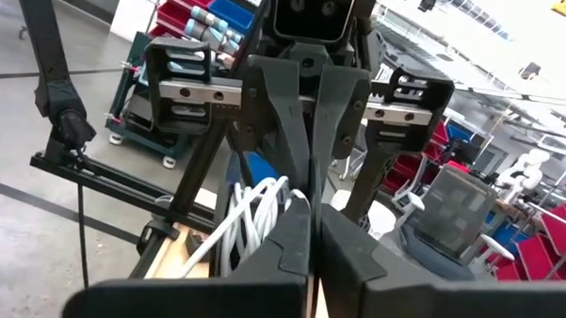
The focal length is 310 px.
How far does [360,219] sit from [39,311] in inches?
45.70

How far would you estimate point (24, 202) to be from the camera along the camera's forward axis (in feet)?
4.706

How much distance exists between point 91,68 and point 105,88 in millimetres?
614

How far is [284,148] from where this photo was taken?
0.150 meters

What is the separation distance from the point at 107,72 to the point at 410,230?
153.83 inches

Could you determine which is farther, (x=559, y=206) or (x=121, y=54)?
(x=121, y=54)

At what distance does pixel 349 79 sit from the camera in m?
0.164

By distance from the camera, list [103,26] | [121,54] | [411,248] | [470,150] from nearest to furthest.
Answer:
[411,248]
[470,150]
[121,54]
[103,26]

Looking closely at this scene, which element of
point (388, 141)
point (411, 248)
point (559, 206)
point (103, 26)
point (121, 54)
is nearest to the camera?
point (388, 141)

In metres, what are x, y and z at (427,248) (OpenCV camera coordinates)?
(0.983, 0.614, 2.055)

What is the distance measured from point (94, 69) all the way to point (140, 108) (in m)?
1.910

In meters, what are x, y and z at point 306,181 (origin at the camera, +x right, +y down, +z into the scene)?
(0.011, 0.010, 0.136)

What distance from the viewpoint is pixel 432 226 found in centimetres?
231.6

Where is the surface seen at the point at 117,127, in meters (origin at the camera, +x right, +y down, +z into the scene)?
(-1.269, -0.241, 2.326)

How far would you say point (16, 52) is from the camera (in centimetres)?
300.7

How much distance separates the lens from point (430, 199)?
2363mm

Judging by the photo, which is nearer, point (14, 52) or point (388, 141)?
point (388, 141)

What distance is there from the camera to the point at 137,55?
216.0cm

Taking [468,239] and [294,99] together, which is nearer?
[294,99]

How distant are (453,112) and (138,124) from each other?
472.0 cm

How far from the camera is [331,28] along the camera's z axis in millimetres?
184

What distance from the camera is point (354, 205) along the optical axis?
0.621 meters
